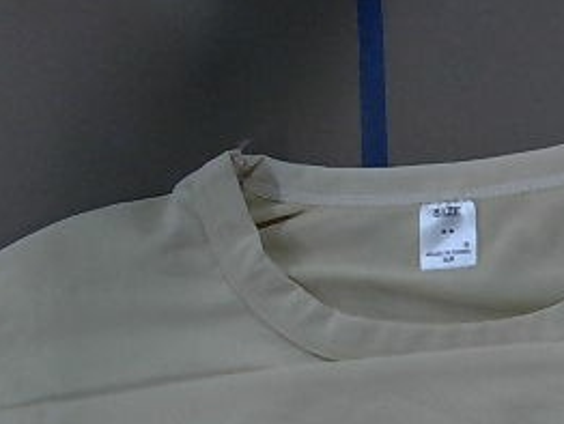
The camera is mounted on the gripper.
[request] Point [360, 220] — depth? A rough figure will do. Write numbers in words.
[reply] three hundred sixty-six millimetres
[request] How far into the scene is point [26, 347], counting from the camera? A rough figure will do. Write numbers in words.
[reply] three hundred ninety-one millimetres
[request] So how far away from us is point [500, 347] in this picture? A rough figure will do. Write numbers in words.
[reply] three hundred thirty-one millimetres
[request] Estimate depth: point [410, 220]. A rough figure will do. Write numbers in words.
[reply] three hundred sixty millimetres
